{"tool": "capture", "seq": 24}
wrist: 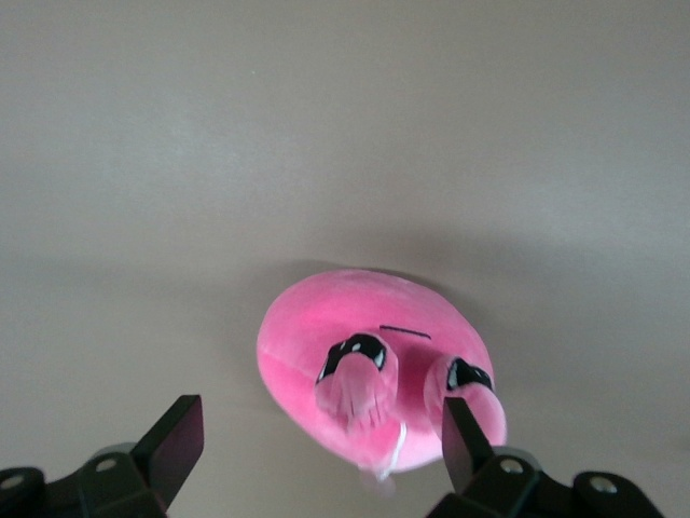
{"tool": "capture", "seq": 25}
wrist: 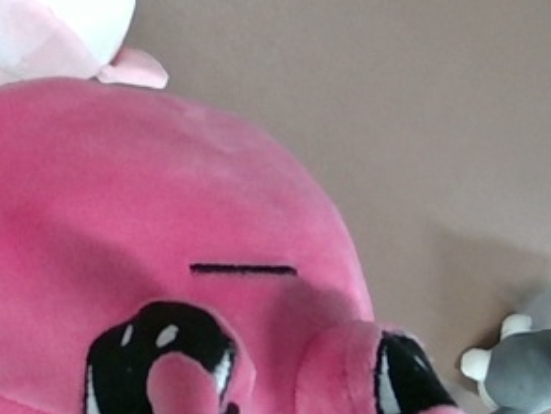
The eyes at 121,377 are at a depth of one hundred fifty-nine millimetres.
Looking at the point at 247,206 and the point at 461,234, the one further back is the point at 461,234.
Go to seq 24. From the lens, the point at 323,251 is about three hundred eighty-seven millimetres away.
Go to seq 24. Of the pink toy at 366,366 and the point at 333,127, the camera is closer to the pink toy at 366,366.
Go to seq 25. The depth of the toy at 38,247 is one hundred ninety-one millimetres.
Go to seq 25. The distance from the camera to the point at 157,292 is one hundred ninety millimetres.
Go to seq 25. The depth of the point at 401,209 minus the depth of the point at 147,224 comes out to five hundred seventy-eight millimetres.
